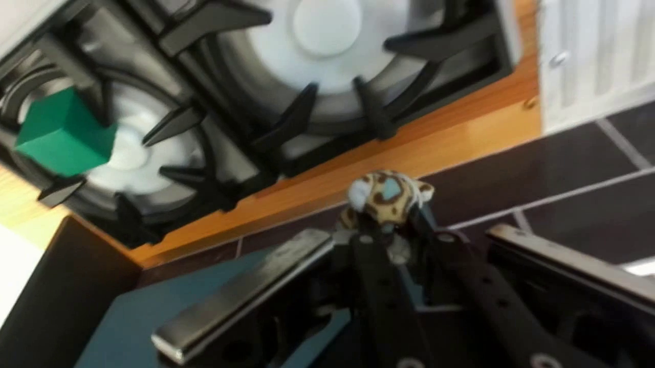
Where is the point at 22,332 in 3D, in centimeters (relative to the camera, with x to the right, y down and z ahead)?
(-19.4, 9.5, 24.0)

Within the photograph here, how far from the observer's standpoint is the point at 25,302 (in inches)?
9.69

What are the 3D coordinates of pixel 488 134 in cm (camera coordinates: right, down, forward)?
(10.3, -3.1, 23.8)

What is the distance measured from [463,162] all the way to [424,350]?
20.2 cm

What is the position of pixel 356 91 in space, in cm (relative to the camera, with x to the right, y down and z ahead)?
(1.5, -4.6, 18.5)

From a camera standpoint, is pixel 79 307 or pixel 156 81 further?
pixel 79 307

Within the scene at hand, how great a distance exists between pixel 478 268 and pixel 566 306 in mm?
26

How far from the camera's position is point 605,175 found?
21.8 centimetres

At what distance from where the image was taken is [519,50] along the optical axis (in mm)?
194

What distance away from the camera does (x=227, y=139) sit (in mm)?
209

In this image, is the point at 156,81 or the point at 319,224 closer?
the point at 156,81

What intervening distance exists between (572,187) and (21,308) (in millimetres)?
352

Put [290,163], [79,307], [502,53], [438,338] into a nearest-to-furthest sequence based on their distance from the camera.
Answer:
[438,338]
[502,53]
[290,163]
[79,307]

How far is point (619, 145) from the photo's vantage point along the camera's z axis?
0.225 meters

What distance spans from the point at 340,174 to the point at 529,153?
0.124 m

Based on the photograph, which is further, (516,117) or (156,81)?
(516,117)

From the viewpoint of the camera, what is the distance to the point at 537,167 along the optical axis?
23.8 centimetres

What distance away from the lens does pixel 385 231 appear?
0.490 ft

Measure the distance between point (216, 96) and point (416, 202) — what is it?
0.114 m

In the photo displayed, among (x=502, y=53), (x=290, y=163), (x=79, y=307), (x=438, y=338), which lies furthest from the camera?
(x=79, y=307)

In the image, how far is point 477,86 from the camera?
0.615 ft

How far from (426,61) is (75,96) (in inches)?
6.69

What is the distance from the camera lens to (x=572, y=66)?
208mm
